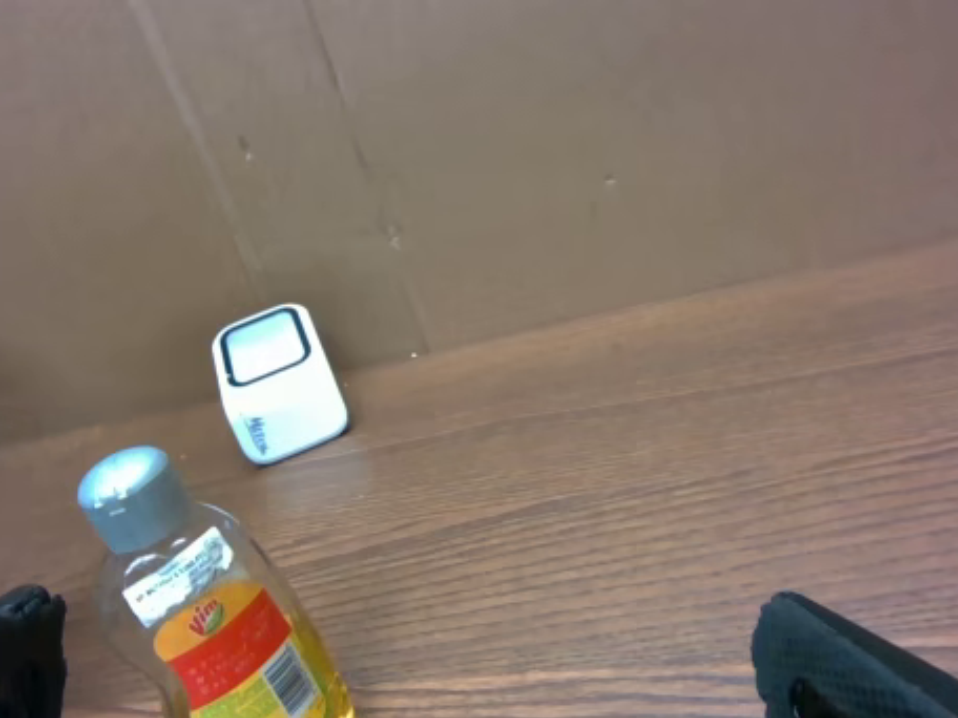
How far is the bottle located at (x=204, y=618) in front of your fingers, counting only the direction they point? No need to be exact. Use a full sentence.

Along the gripper's pointing direction, the bottle located at (x=204, y=618) lies ahead of the fingertips by 10 cm.

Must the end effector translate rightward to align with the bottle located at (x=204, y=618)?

Nope

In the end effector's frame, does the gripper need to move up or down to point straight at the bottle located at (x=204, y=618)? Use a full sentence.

To aim directly at the bottle located at (x=204, y=618), the end effector must shift, in its own frame, down.

